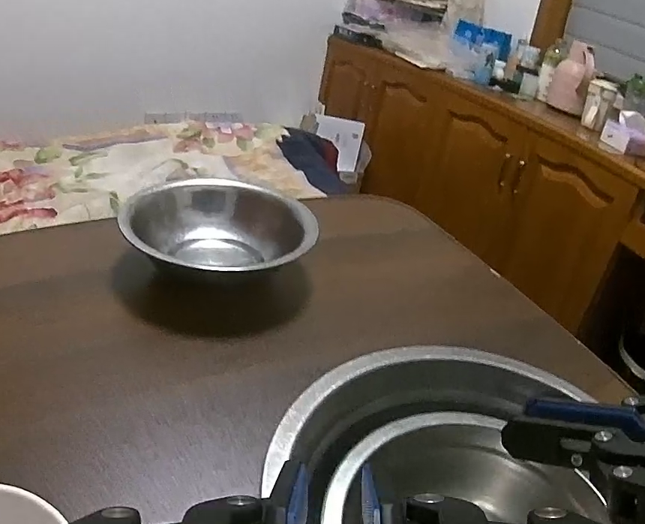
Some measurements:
measured depth of the point at (87, 56): 6.0 feet.
measured depth of the point at (218, 356): 1.0 feet.
measured depth of the point at (502, 82): 5.6 feet.
measured depth of the point at (525, 210): 4.8 feet.
measured depth of the point at (415, 380): 0.7 feet.
